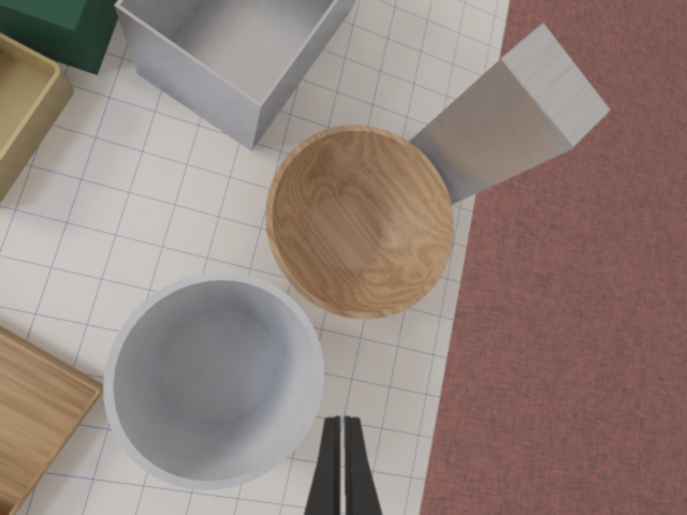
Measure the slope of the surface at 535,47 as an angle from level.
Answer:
0 degrees.
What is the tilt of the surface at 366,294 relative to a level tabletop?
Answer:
53 degrees.
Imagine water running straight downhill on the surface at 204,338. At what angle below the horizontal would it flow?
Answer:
0 degrees.
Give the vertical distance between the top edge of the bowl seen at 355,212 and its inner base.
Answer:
0.052 m.
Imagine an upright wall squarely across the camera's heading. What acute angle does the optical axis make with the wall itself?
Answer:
17 degrees.
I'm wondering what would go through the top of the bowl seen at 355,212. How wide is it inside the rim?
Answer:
0.132 m.
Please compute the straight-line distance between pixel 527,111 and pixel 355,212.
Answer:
0.162 m.
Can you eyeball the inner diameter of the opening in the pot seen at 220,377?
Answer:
0.113 m.
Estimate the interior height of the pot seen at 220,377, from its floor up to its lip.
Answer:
0.076 m.
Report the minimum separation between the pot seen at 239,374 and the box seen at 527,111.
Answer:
0.157 m.
